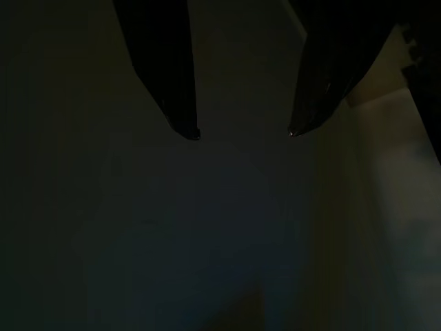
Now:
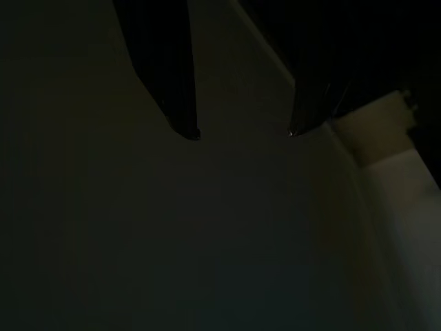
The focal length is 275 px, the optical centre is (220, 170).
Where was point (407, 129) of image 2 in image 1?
[402, 68]
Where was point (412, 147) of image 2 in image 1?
[405, 86]
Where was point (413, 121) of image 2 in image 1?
[409, 58]
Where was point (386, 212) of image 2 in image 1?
[371, 150]
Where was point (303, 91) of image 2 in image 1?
on the gripper
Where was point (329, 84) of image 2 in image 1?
on the gripper
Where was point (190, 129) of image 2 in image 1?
on the gripper
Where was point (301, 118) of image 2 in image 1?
on the gripper
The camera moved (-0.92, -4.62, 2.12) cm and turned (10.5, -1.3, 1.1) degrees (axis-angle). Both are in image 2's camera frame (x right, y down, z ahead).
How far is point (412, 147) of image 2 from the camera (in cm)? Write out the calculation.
Same point in image 1: (405, 86)
Lens distortion: small
With the camera's turn undone = (405, 86) rotated by (-10.5, 1.3, -1.1) degrees = (406, 134)
Shift in y = 134 − 147 = -13 px
Pixels from centre = 134 − 170 = -36 px
Depth = (focal length × move down − pixels from centre × move ahead) / shift = (275 × (-4.62) − (-36) × 2.12) / (-13) = (-1270.5 − (-76.32)) / (-13) = -1194.18 / (-13) = 91.9 cm
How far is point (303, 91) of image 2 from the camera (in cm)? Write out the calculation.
Same point in image 1: it moves with the camera, so can't triangulate
Depth ≈ 9.2 cm
